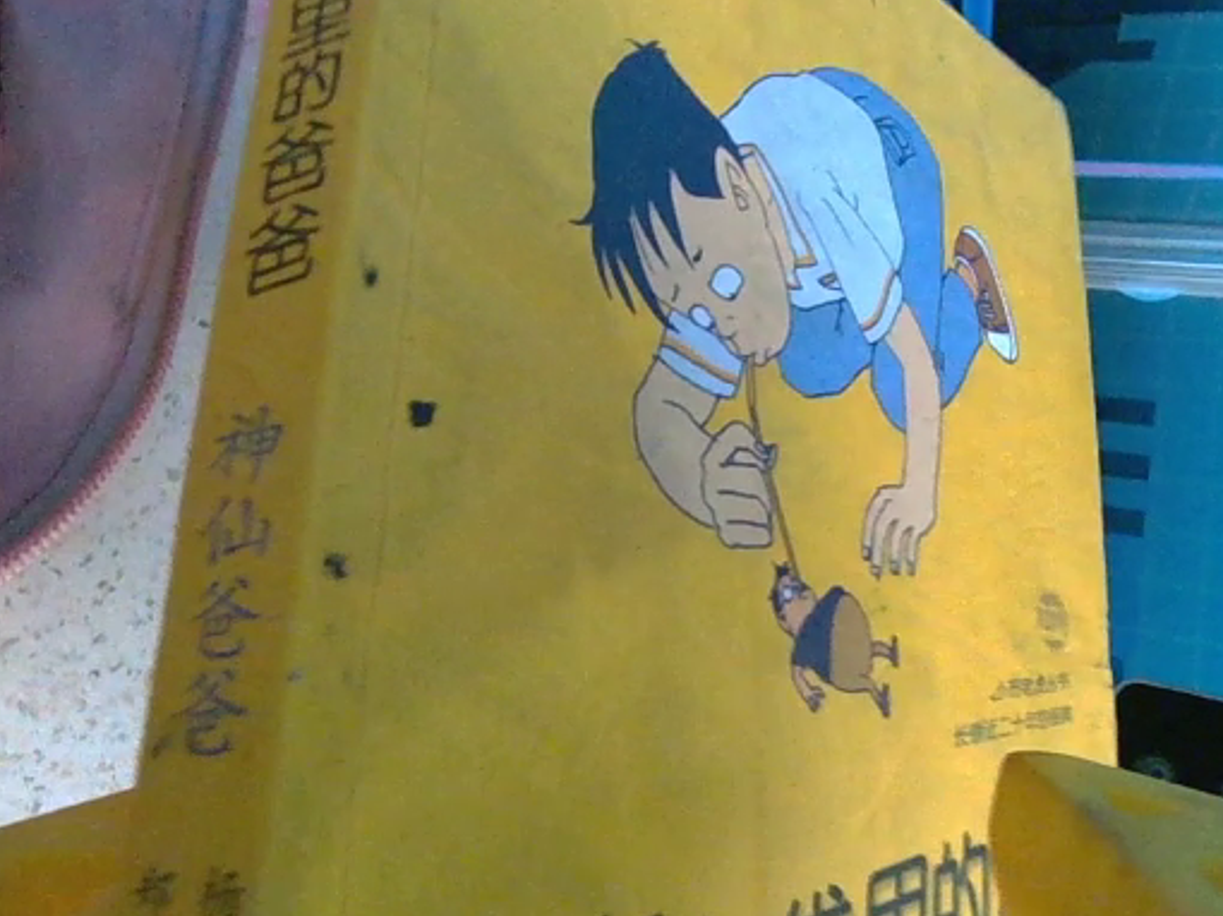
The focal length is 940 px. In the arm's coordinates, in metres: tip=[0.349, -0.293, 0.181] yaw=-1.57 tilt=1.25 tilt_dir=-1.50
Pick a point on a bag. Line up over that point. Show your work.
Bag: pixel (29, 243)
Going straight down, the gripper lands at: (664, 802)
Offset right in the image ≈ 0.036 m, after correcting for the viewing angle (in raw pixels, the point is left of the landing spot)
Offset up in the image ≈ 0.043 m
Image right, in the arm's axes = (cos(yaw), sin(yaw)) = (cos(-1.57), sin(-1.57)) = (0.001, -1.000)
Image up, in the arm's axes = (-sin(yaw), cos(yaw)) = (1.000, 0.001)
Move = offset right × image right + offset up × image up = 0.036 × (0.001, -1.000) + 0.043 × (1.000, 0.001) = (0.043, -0.036) m
New position = tip + move = (0.349, -0.293) + (0.043, -0.036) = (0.392, -0.329) m
Distance to move = √(0.043² + (-0.036)²) = 0.056 m
Lined up to begin with (within 0.02 m)? 0.056 ≥ 0.02, so no
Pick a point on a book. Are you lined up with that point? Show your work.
Book: pixel (557, 605)
Going straight down, the gripper lands at: (664, 802)
Offset right in the image ≈ -0.009 m
Offset up in the image ≈ 0.027 m
Image right, in the arm's axes = (cos(yaw), sin(yaw)) = (cos(-1.57), sin(-1.57)) = (0.001, -1.000)
Image up, in the arm's axes = (-sin(yaw), cos(yaw)) = (1.000, 0.001)
Move = offset right × image right + offset up × image up = -0.009 × (0.001, -1.000) + 0.027 × (1.000, 0.001) = (0.027, 0.009) m
New position = tip + move = (0.349, -0.293) + (0.027, 0.009) = (0.376, -0.284) m
Distance to move = √(0.027² + 0.009²) = 0.028 m
Lined up (within 0.02 m)? 0.028 ≥ 0.02, so no
